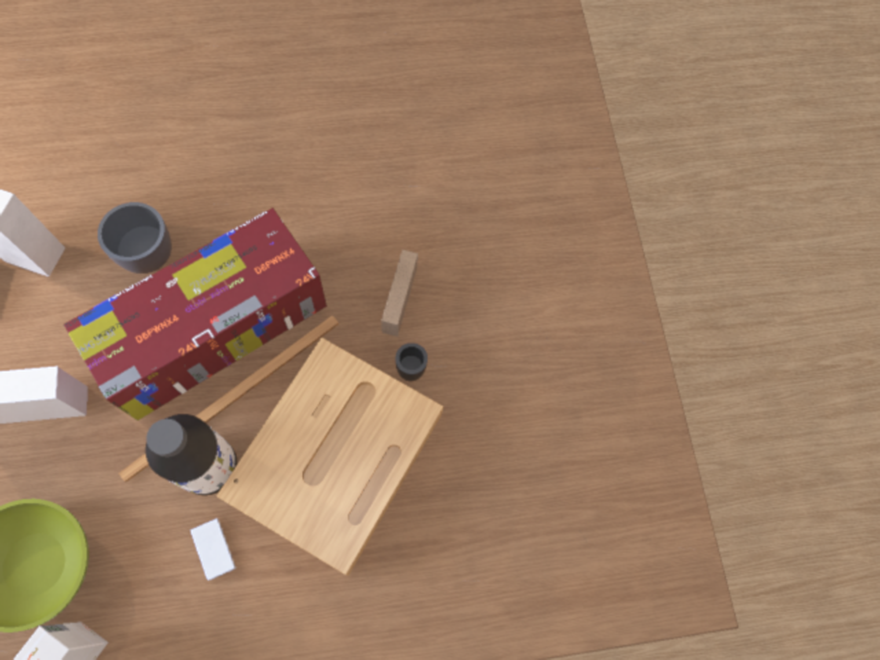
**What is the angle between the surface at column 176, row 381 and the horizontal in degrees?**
90

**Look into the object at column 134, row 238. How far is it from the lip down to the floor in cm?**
4.2

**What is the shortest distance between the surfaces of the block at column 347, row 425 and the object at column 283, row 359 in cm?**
1.4

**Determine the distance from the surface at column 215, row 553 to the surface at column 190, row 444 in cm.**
15.0

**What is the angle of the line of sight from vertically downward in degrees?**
20

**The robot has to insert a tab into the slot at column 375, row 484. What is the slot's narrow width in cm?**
1.5

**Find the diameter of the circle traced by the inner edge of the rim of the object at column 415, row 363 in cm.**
2.6

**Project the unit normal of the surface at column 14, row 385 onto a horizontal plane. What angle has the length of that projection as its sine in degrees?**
0

